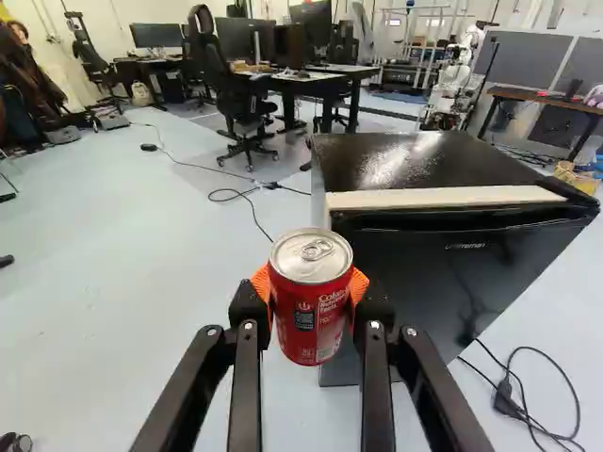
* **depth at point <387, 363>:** 10.7 cm.
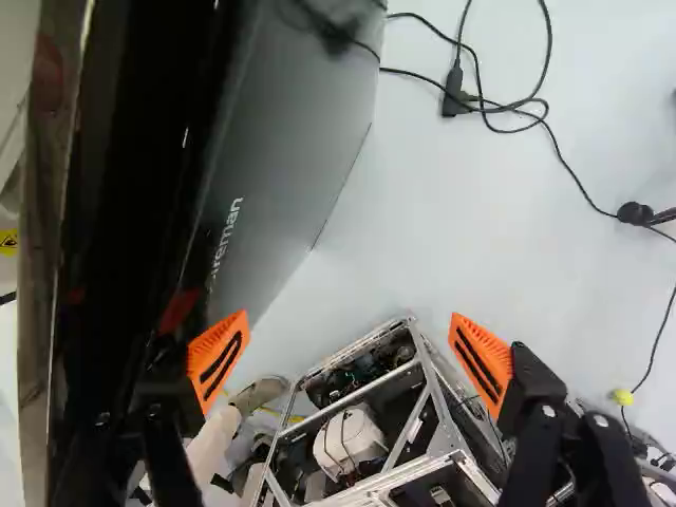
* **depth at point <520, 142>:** 77.5 cm.
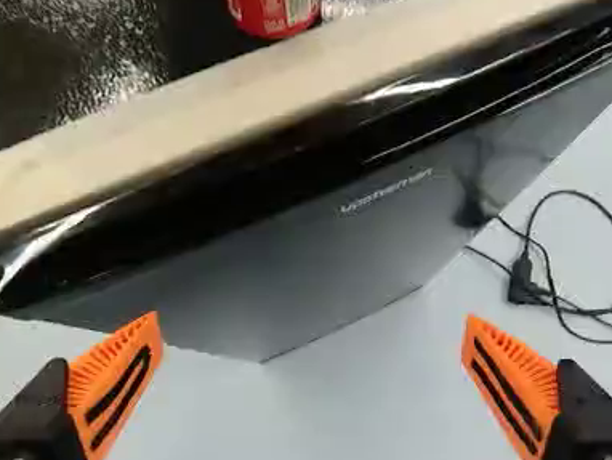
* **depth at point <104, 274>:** 22.1 cm.
